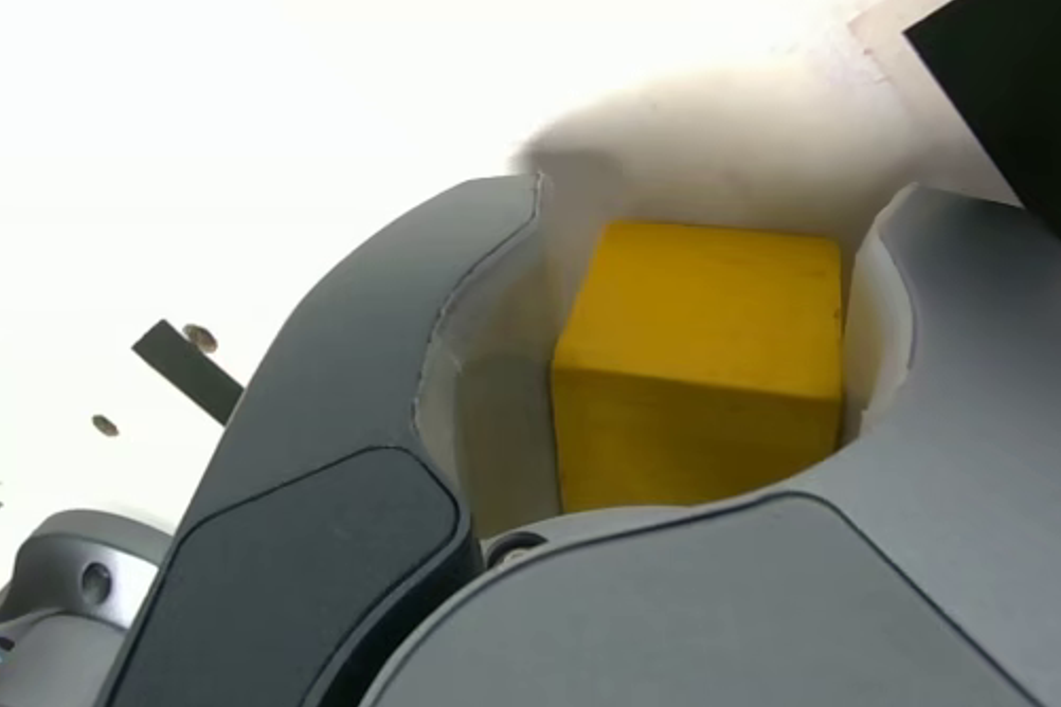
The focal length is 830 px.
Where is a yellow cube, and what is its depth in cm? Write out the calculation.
Location: (697, 354)
Edge pixels: (551, 367), (839, 367)
Size in pixels = 839 - 551 = 288 px
True size ≈ 3.8 cm
Depth = focal length × true size / size in pixels = 830 × 3.8 / 288 = 11.0 cm
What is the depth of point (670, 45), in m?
0.130
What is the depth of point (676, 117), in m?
0.136
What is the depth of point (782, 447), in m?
0.108
